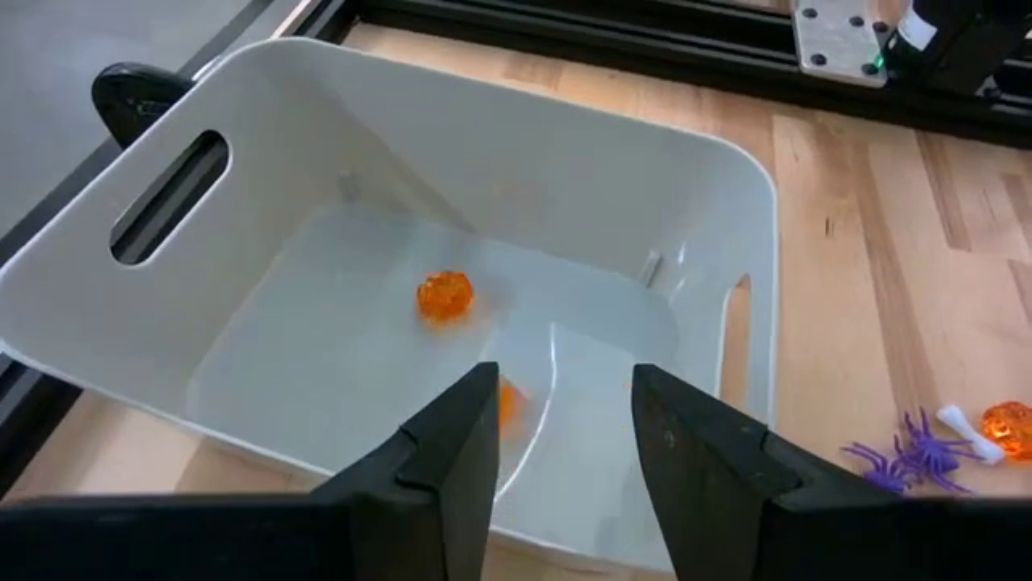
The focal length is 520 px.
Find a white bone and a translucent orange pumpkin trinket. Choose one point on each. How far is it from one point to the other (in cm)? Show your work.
White bone: pixel (952, 417), depth ≈ 21.1 cm
Translucent orange pumpkin trinket: pixel (445, 291), depth ≈ 21.8 cm
Gap across the image ≈ 21.3 cm
Depth gap = 21.8 - 21.1 = 0.7 cm
Total distance = √(gap across the image² + depth gap²) = √(21.3² + 0.7²) = 21.3 cm
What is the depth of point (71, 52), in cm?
161.3
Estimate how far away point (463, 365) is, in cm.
21.1
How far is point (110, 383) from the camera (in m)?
0.150
